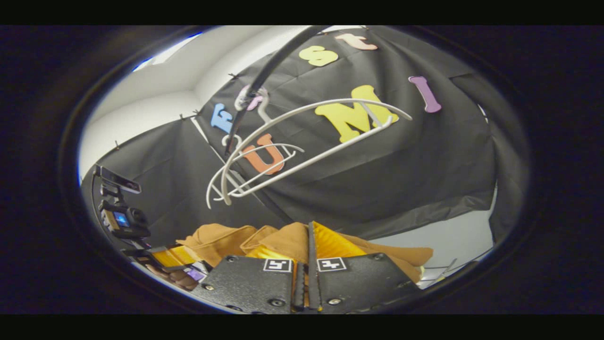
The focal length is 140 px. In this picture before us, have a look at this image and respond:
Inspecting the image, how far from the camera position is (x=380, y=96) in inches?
19.30

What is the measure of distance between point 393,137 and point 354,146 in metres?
0.247

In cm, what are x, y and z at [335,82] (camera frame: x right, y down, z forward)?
(16.9, -56.9, 52.6)

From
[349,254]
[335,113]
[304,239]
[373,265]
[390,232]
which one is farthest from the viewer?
[390,232]

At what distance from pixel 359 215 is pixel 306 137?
0.804 metres

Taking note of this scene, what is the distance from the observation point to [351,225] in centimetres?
118.4

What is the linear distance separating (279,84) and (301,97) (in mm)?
175

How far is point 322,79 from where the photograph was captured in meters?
0.533

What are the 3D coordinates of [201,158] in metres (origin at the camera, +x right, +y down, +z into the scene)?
(-0.675, -0.170, 0.755)

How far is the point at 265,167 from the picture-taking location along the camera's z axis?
1.070 m

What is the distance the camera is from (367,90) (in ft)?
1.630

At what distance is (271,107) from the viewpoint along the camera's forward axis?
0.731 m

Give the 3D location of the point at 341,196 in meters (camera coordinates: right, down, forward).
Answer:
(0.284, 0.126, 1.014)

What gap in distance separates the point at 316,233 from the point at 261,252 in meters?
0.056

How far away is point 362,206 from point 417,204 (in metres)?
0.493

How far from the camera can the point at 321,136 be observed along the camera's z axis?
2.525 ft

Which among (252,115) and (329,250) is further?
(252,115)

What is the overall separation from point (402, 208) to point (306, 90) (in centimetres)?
113.3

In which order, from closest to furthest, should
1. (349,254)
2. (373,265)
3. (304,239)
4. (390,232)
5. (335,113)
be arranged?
(373,265) < (349,254) < (304,239) < (335,113) < (390,232)

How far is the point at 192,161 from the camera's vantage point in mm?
754

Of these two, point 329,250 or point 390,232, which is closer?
point 329,250

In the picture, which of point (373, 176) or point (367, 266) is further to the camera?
point (373, 176)

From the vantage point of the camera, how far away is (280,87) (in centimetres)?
62.9
